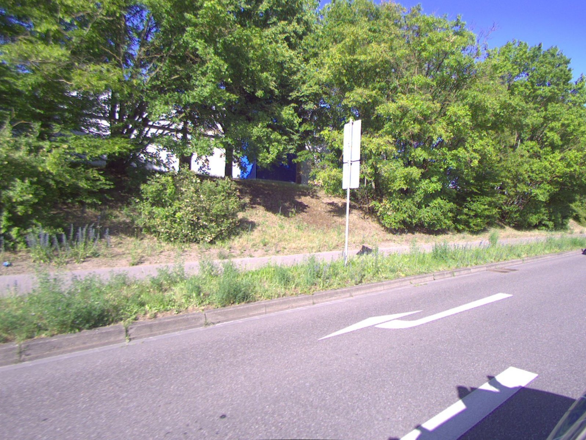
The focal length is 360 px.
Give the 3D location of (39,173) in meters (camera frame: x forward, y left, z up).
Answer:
(8.12, 5.57, 0.99)

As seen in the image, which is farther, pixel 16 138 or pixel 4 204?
pixel 16 138

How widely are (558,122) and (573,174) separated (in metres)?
4.73

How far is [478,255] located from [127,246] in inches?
409

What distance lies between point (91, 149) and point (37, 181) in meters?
1.47

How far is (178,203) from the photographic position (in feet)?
33.5

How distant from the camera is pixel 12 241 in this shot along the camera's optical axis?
8.13 meters

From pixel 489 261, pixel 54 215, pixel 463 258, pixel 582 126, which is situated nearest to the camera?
pixel 54 215

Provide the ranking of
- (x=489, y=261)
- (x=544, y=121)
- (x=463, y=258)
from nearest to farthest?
(x=463, y=258) < (x=489, y=261) < (x=544, y=121)

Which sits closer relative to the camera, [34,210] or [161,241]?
[34,210]

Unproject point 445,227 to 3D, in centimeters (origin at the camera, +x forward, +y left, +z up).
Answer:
(2126, -898, -41)

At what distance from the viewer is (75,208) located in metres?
10.5

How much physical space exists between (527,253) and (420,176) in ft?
17.3

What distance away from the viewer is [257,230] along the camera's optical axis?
12.2m

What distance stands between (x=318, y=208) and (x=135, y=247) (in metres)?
9.33

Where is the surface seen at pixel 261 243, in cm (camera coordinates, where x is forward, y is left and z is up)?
(1157, 100, -71)

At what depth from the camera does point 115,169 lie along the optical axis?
13.3 meters

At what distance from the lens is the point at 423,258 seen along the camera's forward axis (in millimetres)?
9734

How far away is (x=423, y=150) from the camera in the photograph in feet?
53.6

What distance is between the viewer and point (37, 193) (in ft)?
26.1

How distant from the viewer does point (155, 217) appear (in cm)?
1031

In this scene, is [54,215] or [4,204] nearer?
[4,204]

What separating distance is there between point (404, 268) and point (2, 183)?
914cm
